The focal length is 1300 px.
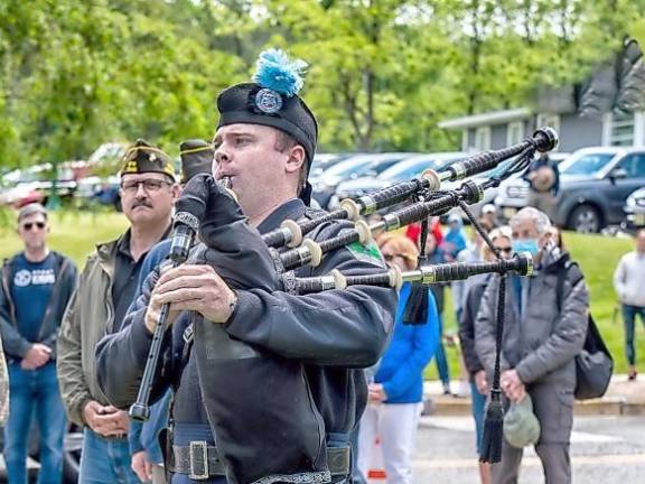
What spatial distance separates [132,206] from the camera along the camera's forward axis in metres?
5.65

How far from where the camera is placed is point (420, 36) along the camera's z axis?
28.5 metres

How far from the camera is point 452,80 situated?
3651cm

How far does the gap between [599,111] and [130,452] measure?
4.47m

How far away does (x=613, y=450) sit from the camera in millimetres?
10365

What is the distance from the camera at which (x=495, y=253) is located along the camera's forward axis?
12.7 feet

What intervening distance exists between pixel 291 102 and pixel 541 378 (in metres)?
3.82

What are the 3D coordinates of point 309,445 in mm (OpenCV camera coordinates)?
(-33, 514, 3297)

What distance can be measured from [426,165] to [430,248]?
15677mm

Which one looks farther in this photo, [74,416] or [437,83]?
[437,83]

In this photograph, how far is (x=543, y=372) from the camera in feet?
23.0

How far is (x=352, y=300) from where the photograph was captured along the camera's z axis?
11.0 feet

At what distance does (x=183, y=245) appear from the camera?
3069 millimetres

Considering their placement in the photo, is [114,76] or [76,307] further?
[114,76]

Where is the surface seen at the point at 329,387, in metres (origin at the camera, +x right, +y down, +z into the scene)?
(0.02, 0.39, 3.47)

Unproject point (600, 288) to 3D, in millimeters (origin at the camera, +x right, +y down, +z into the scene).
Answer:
(4128, 689, 19339)

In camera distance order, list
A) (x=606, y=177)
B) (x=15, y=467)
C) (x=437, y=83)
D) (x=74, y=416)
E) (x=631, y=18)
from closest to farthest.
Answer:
1. (x=74, y=416)
2. (x=15, y=467)
3. (x=631, y=18)
4. (x=606, y=177)
5. (x=437, y=83)

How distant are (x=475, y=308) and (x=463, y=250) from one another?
6708 millimetres

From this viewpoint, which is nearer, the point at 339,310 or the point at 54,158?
the point at 339,310

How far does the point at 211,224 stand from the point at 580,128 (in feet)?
125

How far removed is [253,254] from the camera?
10.5 ft

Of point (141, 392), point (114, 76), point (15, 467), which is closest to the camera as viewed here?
point (141, 392)

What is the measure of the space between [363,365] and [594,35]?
26.1 m
